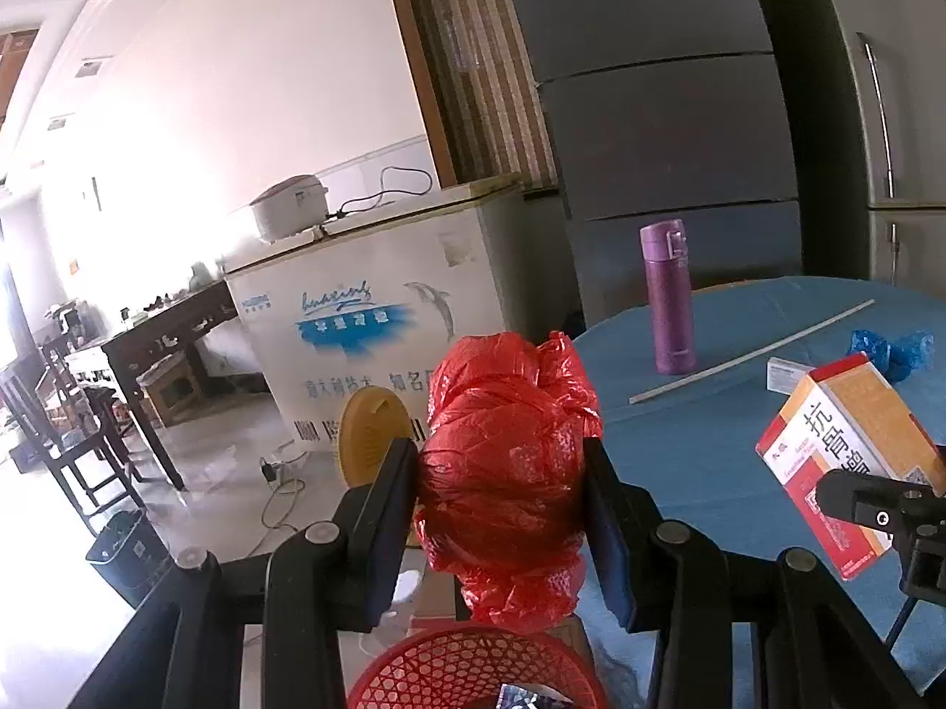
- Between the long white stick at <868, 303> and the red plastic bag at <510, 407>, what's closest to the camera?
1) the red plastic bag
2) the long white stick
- 1) the red plastic bag
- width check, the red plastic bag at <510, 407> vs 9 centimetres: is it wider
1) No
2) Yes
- 1) No
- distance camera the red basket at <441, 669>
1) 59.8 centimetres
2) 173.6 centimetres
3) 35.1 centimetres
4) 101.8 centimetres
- 3) 35.1 centimetres
